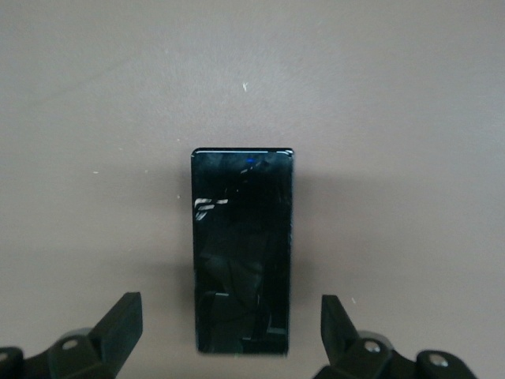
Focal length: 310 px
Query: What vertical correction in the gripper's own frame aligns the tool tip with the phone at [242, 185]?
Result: up: 5.8 cm
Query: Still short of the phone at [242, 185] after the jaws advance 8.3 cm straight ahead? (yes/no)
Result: no
